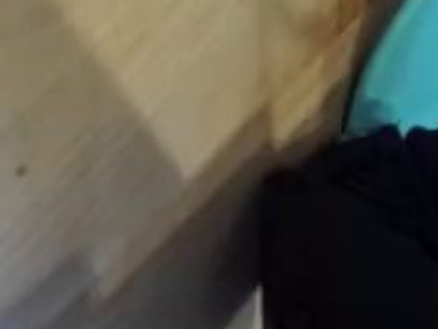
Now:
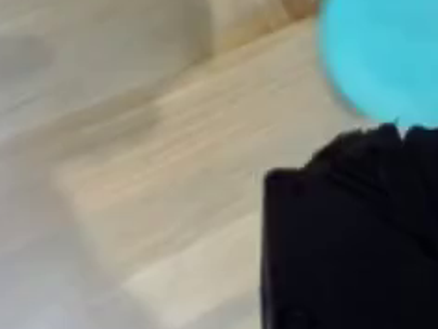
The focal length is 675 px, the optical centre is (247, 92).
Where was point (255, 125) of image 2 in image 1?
hidden
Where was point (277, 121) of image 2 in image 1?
hidden
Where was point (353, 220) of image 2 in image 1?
on the gripper
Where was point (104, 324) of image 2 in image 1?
out of view
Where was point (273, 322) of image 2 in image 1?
on the gripper
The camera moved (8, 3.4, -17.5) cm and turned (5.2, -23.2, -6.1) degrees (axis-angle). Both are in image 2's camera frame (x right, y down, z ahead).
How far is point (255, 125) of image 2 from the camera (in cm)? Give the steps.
Match in image 1: hidden, so can't triangulate
Estimated depth ≈ 33.8 cm
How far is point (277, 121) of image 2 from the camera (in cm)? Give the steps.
Match in image 1: hidden, so can't triangulate
Estimated depth ≈ 34.6 cm
